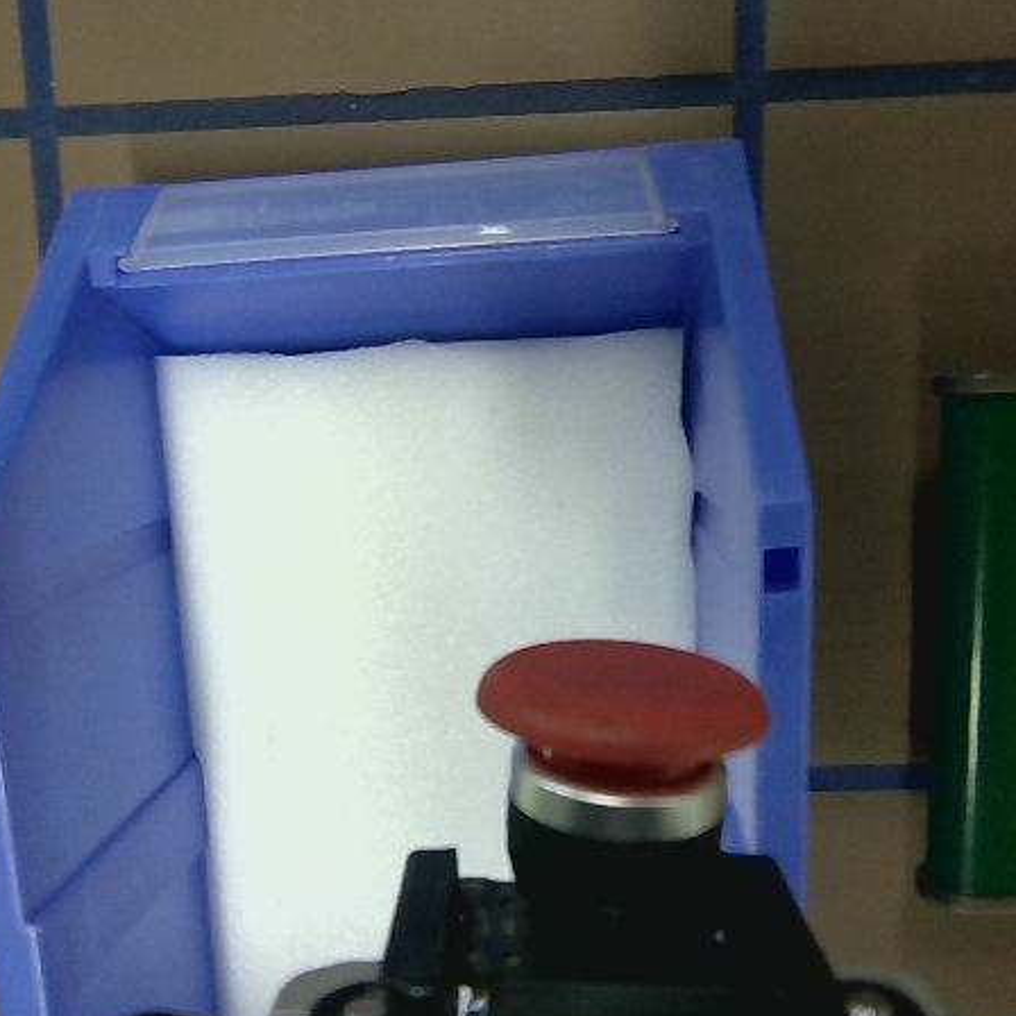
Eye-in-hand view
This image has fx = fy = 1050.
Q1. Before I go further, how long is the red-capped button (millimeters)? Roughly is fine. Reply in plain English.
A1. The maximum extent of the red-capped button is roughly 40 millimetres.

